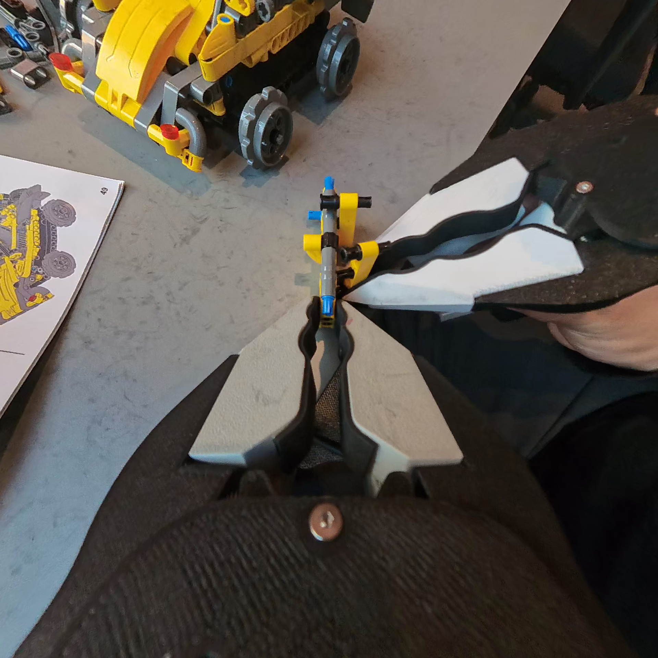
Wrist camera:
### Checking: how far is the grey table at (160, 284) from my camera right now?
Approximately 0.143 metres.

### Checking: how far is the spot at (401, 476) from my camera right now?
Approximately 0.060 metres.

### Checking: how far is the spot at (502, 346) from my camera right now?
Approximately 0.277 metres.

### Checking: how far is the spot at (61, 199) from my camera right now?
Approximately 0.145 metres.

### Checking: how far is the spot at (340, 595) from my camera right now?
Approximately 0.042 metres.

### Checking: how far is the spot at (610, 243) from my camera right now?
Approximately 0.108 metres.

